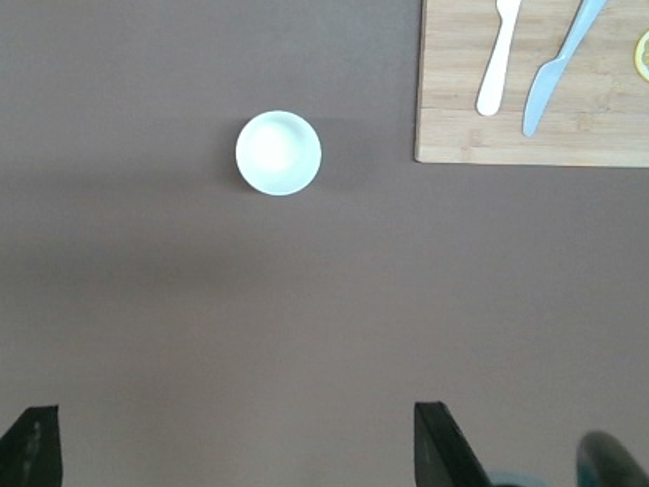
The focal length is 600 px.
I want to know how far the cutting board at (615, 115) is from the camera. No need to be exact. Answer in a sentence.
Answer:
The cutting board at (615, 115) is at a depth of 0.63 m.
So how far away from us is the spot at (81, 247) in this picture? No need to be exact. Answer in a sentence.
Answer:
Seen from the camera, the spot at (81, 247) lies at a depth of 0.62 m.
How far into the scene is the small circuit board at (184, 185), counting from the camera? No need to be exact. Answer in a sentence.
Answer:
This image doesn't seem to have a small circuit board in it.
